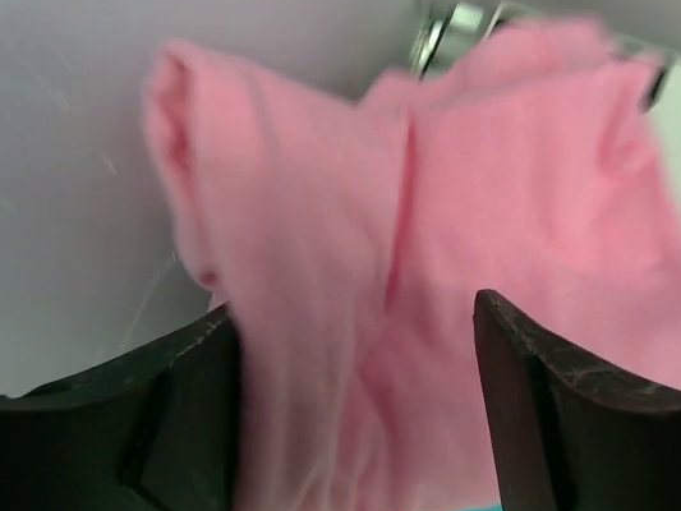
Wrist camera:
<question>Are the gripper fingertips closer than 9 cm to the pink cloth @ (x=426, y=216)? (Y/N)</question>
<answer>Y</answer>
